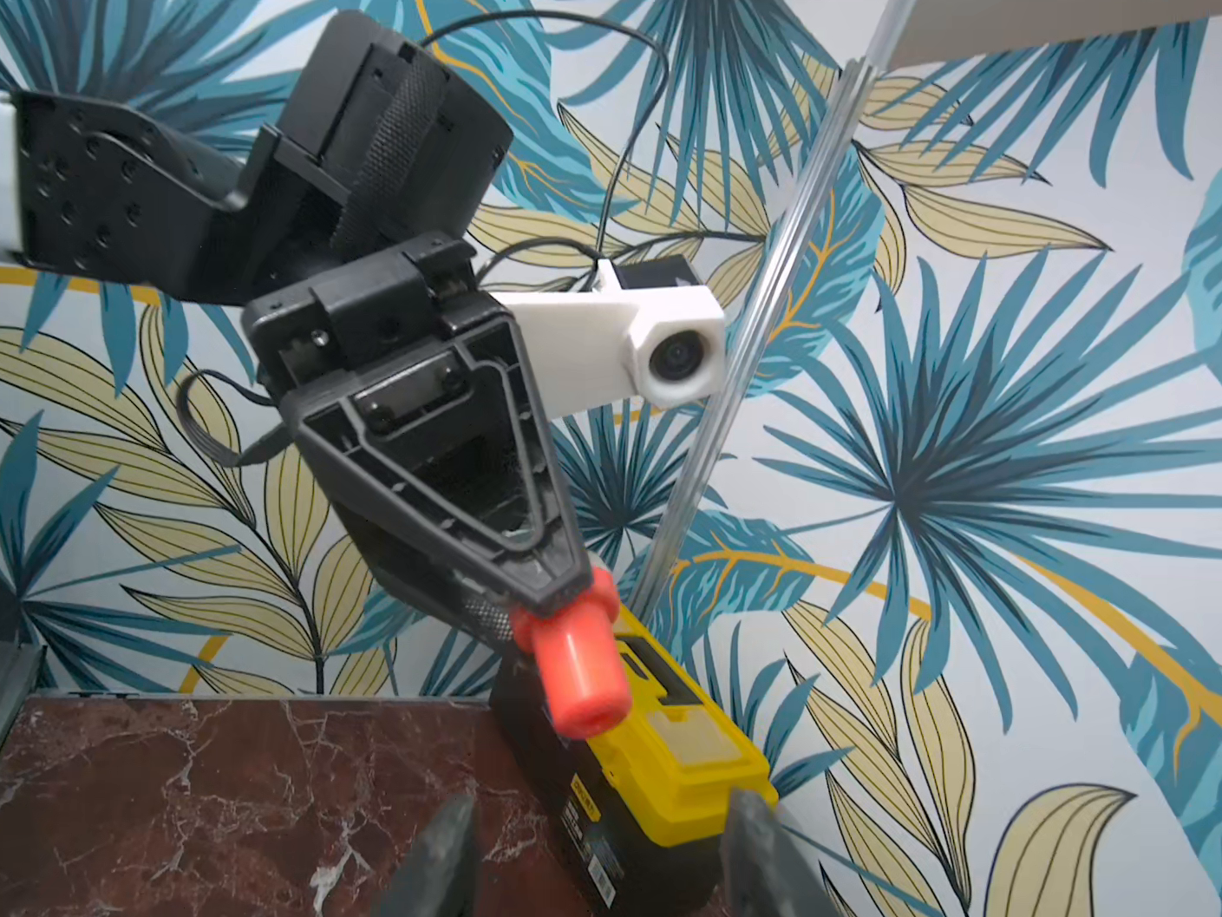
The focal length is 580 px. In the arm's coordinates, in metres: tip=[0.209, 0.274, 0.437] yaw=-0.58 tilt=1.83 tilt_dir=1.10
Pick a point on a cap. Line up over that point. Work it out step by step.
Cap: pixel (586, 696)
Going straight down, the gripper lands: below the image
Error right in the image ≈ -0.004 m
Error up in the image ≈ 0.030 m
Image right, in the arm's axes = (cos(yaw), sin(yaw)) = (cos(-0.58), sin(-0.58)) = (0.836, -0.548)
Image up, in the arm's axes = (-sin(yaw), cos(yaw)) = (0.548, 0.836)
Move = error right × image right + error up × image up = -0.004 × (0.836, -0.548) + 0.030 × (0.548, 0.836) = (0.013, 0.027) m
Target = tip + move = (0.209, 0.274) + (0.013, 0.027) = (0.222, 0.301) m
Distance to move = √(0.013² + 0.027²) = 0.030 m
Lined up before the move (within 0.02 m)? 0.030 ≥ 0.02, so no
